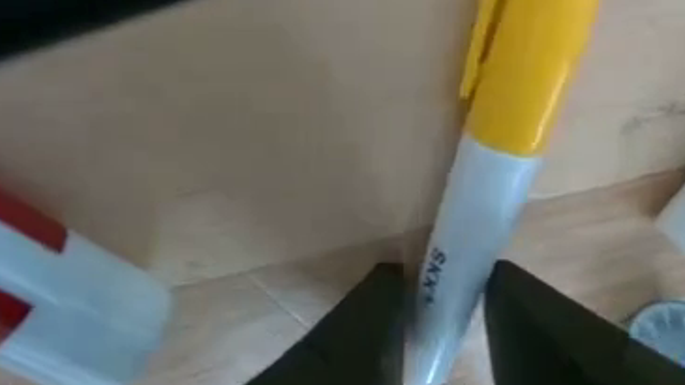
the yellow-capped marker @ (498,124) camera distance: 2.9 in
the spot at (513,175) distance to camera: 3.0 in
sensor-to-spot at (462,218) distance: 3.3 in
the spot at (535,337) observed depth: 3.1 in
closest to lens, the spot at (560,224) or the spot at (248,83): the spot at (248,83)
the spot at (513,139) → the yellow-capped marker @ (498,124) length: 0.1 in
